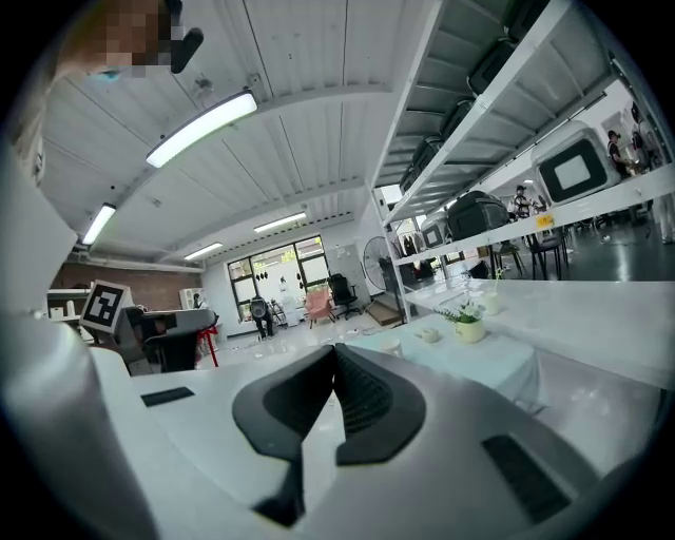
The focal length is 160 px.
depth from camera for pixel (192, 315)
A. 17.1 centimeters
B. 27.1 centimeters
A
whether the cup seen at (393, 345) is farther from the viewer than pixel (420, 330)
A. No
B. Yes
A
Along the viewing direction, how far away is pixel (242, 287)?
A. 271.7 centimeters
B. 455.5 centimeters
B
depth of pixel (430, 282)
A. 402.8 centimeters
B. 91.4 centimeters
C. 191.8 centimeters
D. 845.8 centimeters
A
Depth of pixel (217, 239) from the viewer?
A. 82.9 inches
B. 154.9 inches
B
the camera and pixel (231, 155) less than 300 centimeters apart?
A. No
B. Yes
B
